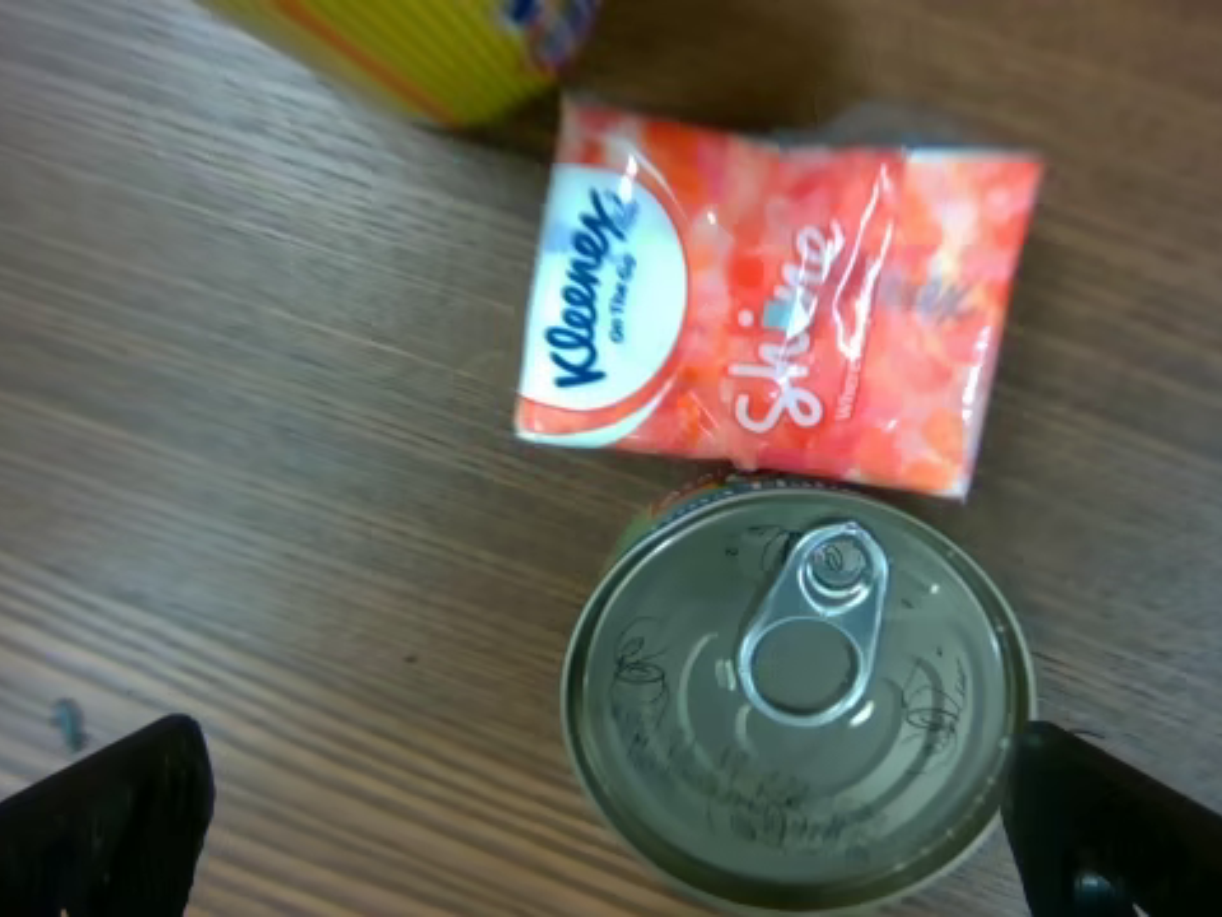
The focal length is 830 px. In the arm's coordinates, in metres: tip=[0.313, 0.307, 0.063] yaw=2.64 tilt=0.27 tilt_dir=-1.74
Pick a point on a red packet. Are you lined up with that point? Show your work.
Red packet: pixel (765, 319)
Where the gripper would land: (628, 639)
Offset right in the image: about 0.020 m
Offset up in the image: about 0.049 m
Image right, in the arm's axes = (cos(yaw), sin(yaw)) = (cos(2.64), sin(2.64)) = (-0.877, 0.481)
Image up, in the arm's axes = (-sin(yaw), cos(yaw)) = (-0.481, -0.877)
Move = offset right * image right + offset up * image up = 0.020 * (-0.877, 0.481) + 0.049 * (-0.481, -0.877) = (-0.041, -0.033) m
Target = tip + move = (0.313, 0.307) + (-0.041, -0.033) = (0.272, 0.274) m
Distance to move = sqrt((-0.041)^2 + (-0.033)^2) = 0.053 m
Lined up (within 0.02 m)? 0.053 >= 0.02, so no
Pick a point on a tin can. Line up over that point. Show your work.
Tin can: pixel (800, 683)
Where the gripper would land: (628, 639)
Offset right in the image: about 0.028 m
Offset up in the image: about -0.007 m
Image right, in the arm's axes = (cos(yaw), sin(yaw)) = (cos(2.64), sin(2.64)) = (-0.877, 0.481)
Image up, in the arm's axes = (-sin(yaw), cos(yaw)) = (-0.481, -0.877)
Move = offset right * image right + offset up * image up = 0.028 * (-0.877, 0.481) + (-0.007) * (-0.481, -0.877) = (-0.021, 0.020) m
Target = tip + move = (0.313, 0.307) + (-0.021, 0.020) = (0.292, 0.327) m
Distance to move = sqrt((-0.021)^2 + 0.020^2) = 0.029 m
Lined up before the move (within 0.02 m)? 0.029 >= 0.02, so no
